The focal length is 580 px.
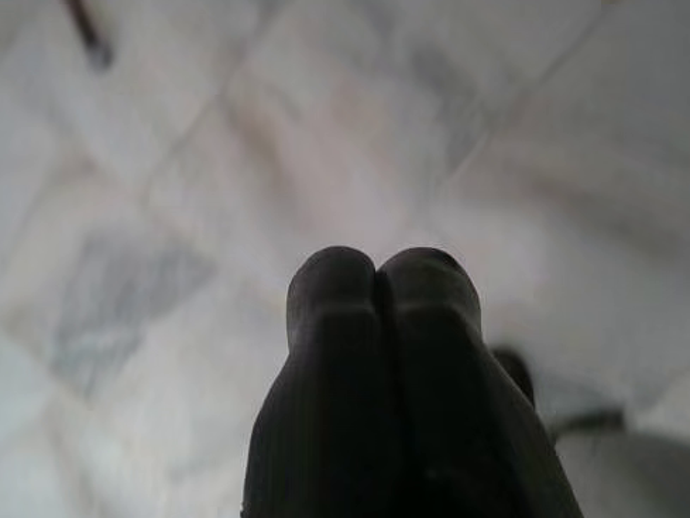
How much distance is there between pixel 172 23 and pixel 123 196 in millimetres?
215

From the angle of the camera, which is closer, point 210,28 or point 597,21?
point 597,21

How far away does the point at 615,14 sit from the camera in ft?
1.970

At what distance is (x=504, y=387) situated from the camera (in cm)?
6.5

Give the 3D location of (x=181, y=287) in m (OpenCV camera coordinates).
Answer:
(-0.193, 0.033, 0.672)

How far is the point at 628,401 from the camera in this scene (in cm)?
59.7

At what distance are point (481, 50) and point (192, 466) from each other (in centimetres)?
57.4

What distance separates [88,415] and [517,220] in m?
0.553

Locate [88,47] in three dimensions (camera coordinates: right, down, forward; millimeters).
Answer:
(-304, -250, 668)

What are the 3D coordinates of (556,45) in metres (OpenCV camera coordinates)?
(0.223, -0.225, 0.607)

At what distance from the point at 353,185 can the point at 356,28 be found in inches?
6.91

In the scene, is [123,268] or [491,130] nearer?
[491,130]

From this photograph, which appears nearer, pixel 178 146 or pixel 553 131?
pixel 553 131

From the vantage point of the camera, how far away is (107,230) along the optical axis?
68.8 cm

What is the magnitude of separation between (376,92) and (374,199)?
4.68 inches

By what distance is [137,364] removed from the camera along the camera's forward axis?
2.241ft

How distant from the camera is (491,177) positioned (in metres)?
0.617

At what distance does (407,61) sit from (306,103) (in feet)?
0.394

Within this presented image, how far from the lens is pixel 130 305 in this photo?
2.243ft

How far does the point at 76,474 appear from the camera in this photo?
0.700m

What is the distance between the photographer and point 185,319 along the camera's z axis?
2.205 feet
